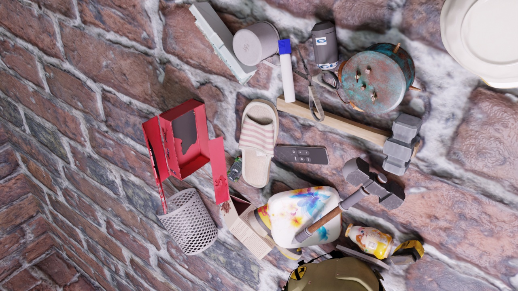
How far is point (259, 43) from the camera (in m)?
0.772
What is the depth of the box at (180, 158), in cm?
99.2
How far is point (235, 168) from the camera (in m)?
1.062
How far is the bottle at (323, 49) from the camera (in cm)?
73.1
